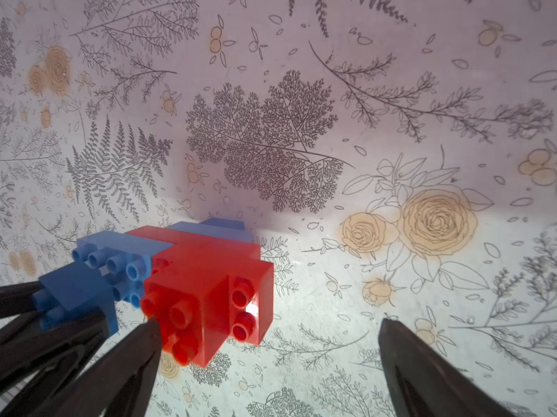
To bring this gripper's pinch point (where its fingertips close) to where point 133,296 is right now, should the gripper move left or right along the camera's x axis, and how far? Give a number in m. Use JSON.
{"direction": "left", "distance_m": 0.079}

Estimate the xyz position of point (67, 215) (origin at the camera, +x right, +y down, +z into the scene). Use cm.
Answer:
(-25.1, 0.8, 26.7)

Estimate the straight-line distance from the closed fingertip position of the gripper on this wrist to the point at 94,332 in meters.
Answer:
0.084

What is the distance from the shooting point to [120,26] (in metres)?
0.193

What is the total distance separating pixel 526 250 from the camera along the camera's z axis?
0.431 feet

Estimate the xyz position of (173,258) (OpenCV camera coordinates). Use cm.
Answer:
(-5.4, 2.4, 11.8)

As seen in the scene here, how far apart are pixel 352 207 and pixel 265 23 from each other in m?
0.128

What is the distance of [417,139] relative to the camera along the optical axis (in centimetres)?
13.8

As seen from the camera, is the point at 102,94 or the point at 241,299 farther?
the point at 102,94

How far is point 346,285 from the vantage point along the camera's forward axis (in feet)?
0.551

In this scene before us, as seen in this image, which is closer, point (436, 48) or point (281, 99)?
point (436, 48)

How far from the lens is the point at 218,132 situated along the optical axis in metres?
0.180

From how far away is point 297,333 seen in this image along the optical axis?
0.189 m

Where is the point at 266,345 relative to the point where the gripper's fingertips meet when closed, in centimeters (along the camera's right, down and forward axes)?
(-1.2, 6.0, 10.6)

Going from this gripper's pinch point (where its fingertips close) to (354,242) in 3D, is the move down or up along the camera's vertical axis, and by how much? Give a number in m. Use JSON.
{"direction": "up", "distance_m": 0.028}

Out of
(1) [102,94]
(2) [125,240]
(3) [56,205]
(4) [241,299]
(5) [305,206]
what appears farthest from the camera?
(3) [56,205]

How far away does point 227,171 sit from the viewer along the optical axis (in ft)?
0.602

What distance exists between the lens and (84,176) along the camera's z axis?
0.245 m

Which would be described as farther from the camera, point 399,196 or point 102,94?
point 102,94

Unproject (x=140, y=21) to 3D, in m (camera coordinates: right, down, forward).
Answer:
(-0.114, -0.144, 0.185)

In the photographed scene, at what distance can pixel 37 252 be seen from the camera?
1.007 ft

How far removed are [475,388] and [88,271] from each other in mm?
160

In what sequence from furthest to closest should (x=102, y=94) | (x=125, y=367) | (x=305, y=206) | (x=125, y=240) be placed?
(x=102, y=94) → (x=305, y=206) → (x=125, y=240) → (x=125, y=367)

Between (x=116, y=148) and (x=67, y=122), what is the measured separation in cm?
7.6

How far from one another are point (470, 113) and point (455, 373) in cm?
11.9

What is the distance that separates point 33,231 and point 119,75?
0.252 meters

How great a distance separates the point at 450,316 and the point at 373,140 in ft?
0.364
